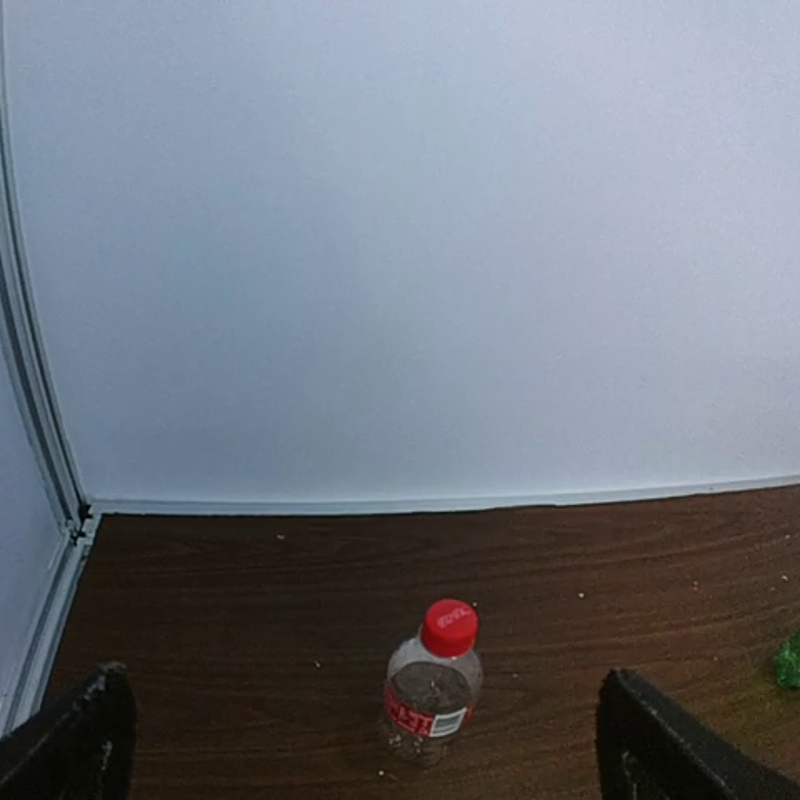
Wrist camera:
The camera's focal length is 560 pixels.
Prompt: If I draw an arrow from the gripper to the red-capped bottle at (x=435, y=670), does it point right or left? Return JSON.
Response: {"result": "right"}

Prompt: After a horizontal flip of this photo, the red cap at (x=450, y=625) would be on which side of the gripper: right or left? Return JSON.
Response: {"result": "left"}

